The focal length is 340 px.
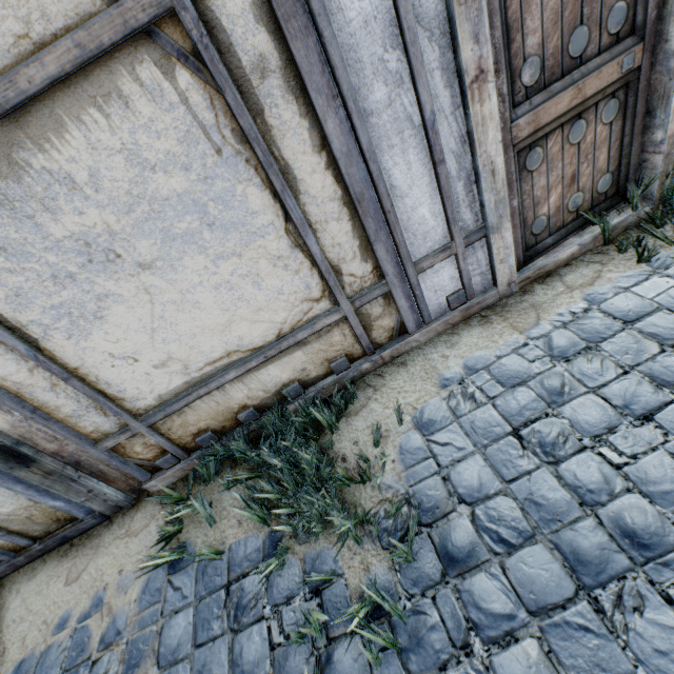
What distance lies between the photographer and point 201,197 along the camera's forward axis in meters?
1.83

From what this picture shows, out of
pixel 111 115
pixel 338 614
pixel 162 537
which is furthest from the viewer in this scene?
pixel 162 537

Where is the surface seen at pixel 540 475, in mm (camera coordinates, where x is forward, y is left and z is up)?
(1799, -1088, -739)

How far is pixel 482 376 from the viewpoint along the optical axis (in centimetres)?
236

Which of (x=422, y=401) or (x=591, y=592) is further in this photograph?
(x=422, y=401)

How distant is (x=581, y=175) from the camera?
249cm

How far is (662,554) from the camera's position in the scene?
4.64 feet

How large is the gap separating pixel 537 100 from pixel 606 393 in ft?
5.92

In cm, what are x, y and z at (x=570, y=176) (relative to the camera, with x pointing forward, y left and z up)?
(246, -170, 117)

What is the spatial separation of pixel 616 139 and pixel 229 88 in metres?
2.68

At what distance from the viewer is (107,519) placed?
291cm

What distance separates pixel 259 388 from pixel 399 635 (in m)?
1.73

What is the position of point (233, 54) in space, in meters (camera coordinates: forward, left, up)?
(1.54, 0.47, 1.29)

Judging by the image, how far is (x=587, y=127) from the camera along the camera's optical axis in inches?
90.6

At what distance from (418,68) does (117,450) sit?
10.6ft

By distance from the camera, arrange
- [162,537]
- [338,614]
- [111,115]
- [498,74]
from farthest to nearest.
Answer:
[162,537] → [498,74] → [338,614] → [111,115]

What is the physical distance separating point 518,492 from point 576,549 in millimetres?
316

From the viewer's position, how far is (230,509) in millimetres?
2482

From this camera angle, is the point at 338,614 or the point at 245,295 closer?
the point at 338,614

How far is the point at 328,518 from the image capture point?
1955 millimetres

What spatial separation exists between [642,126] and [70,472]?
493cm

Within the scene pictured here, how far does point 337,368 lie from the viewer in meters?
2.71
